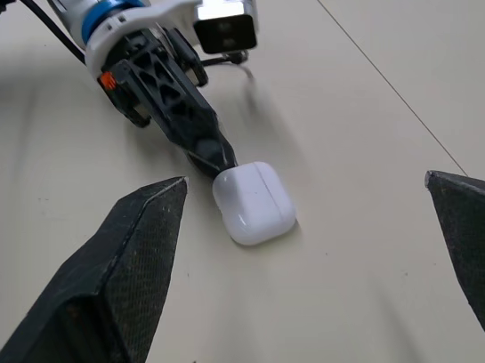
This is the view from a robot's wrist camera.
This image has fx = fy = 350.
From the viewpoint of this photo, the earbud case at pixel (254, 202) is 9 inches away.
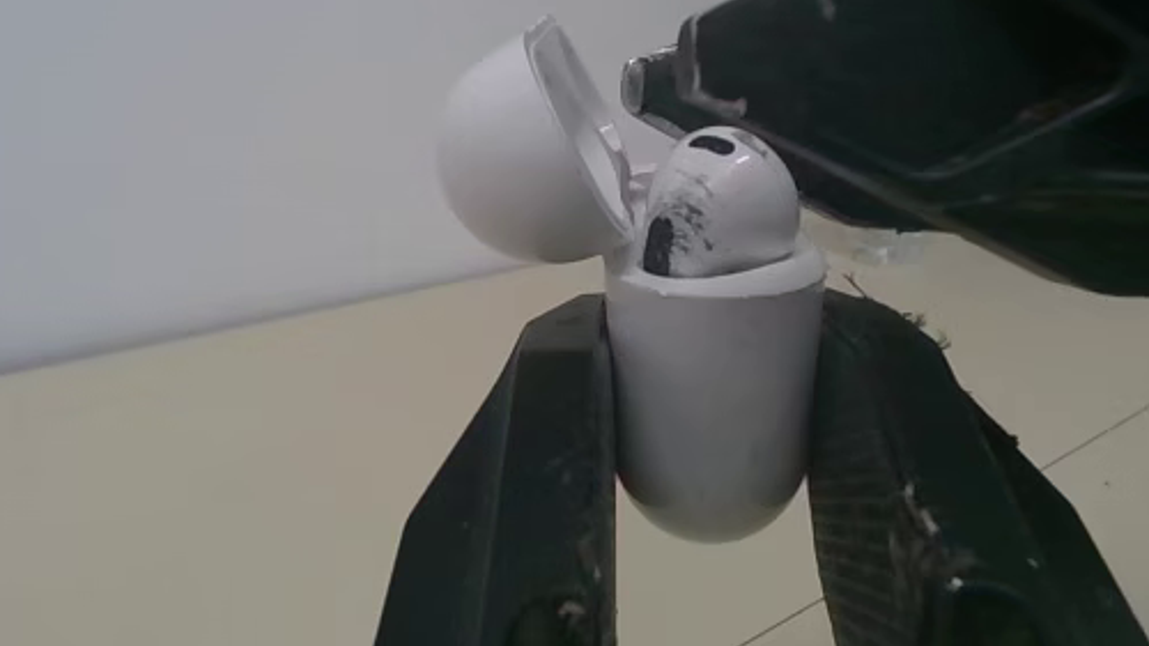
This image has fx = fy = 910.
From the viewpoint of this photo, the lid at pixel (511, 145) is 3 inches away.
